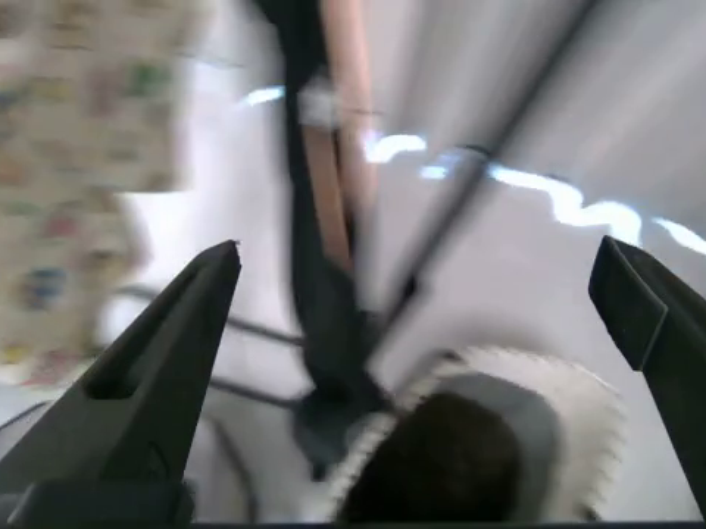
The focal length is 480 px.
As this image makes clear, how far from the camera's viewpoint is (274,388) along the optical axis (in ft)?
3.72

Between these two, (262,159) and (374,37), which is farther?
(262,159)

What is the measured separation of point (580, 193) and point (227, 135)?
3.414 feet

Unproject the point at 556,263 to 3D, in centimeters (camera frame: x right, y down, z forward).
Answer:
(58.5, -0.2, 133.2)

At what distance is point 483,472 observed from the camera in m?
1.05

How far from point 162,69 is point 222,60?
36.18 inches

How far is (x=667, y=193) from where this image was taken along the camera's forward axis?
4.061ft

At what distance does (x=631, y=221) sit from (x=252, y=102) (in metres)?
1.17

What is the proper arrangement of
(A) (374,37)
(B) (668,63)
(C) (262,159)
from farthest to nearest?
(C) (262,159) → (A) (374,37) → (B) (668,63)

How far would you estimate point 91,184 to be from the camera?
502mm

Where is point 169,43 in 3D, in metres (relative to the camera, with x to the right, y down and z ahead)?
(-0.205, -0.249, 0.544)

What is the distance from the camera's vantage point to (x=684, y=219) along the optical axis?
4.318 ft

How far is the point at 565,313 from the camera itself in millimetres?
1281

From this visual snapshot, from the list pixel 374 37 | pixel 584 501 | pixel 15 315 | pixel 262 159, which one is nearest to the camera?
pixel 15 315

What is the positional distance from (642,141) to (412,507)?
102.5 centimetres

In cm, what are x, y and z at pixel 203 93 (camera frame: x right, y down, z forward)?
(-42.7, -49.1, 138.6)

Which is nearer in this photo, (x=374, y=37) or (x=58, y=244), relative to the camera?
(x=58, y=244)

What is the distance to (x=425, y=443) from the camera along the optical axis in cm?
109.6

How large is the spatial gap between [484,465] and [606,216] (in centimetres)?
83.0

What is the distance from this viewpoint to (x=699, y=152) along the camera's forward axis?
1.06m

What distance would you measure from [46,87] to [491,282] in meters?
1.10

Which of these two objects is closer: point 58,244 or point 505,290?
point 58,244

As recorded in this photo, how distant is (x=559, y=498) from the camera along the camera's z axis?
73.2 centimetres
